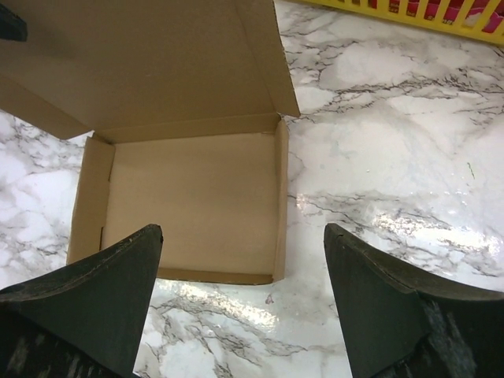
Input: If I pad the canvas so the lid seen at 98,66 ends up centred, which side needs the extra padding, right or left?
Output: left
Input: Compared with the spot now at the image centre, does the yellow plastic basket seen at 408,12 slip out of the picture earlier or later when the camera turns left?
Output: earlier
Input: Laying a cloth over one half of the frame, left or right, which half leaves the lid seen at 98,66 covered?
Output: left
